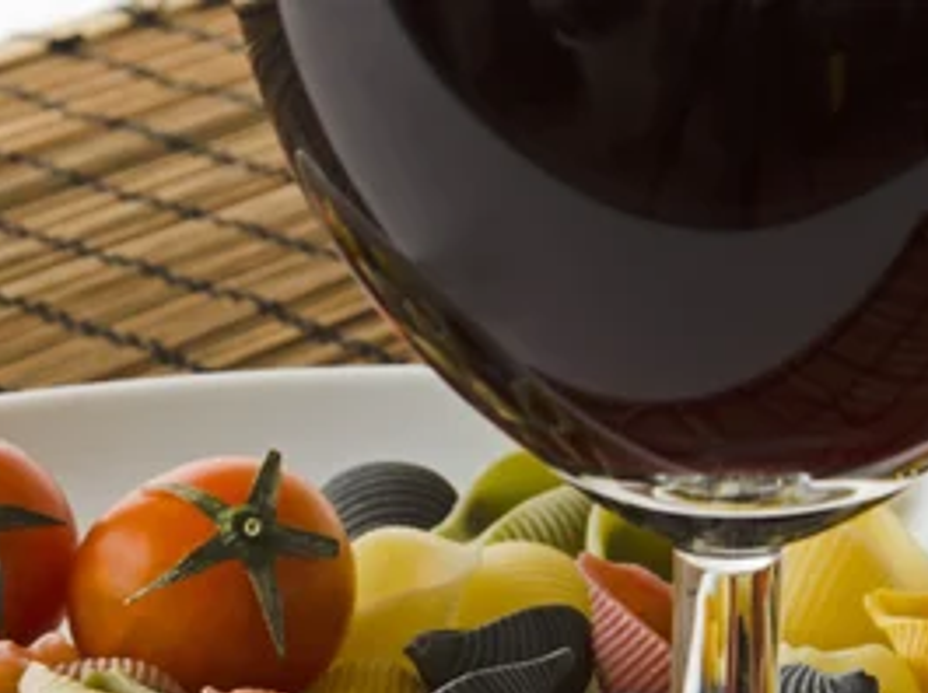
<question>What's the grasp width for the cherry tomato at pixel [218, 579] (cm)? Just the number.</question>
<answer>3.4</answer>
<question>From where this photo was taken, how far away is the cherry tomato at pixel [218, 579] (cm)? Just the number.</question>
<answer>53.5</answer>
